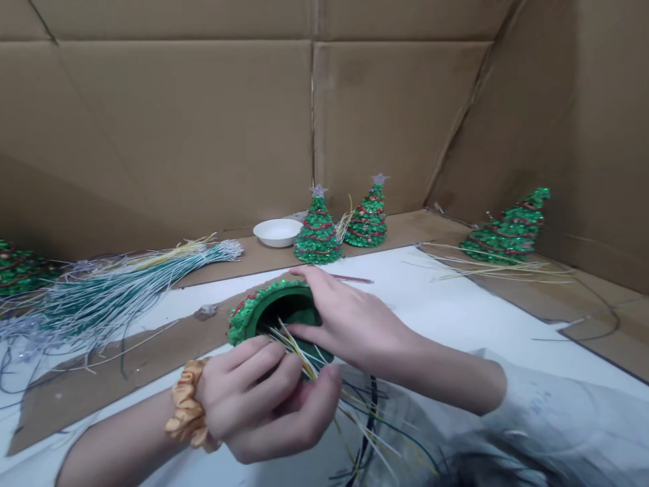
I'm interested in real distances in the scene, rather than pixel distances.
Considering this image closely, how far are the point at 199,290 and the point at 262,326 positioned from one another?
230 mm

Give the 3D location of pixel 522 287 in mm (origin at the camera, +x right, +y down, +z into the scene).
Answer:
(317, 95, 408)

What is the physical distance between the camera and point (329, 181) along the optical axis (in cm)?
50.7

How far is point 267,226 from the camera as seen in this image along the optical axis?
495 mm

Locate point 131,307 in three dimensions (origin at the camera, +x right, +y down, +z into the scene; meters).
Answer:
(-0.321, 0.143, 0.309)

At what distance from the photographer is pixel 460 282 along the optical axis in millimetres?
413

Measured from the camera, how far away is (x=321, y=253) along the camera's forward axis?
420 mm

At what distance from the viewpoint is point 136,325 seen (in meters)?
0.285

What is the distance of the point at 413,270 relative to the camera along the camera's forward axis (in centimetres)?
43.6

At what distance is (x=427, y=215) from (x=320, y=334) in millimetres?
593

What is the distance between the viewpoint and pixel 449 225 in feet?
1.983

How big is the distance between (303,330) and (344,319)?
0.053 metres

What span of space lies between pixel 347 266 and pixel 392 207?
0.327 meters

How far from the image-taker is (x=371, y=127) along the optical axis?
0.462 m

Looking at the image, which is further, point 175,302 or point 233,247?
point 233,247

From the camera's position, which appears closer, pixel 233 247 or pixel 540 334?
pixel 540 334

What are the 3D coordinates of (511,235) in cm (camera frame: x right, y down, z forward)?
(31.8, -2.0, 43.1)

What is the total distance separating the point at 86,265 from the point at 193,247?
9.69 inches

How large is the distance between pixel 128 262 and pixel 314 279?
18.59 inches

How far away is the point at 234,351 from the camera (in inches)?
5.33
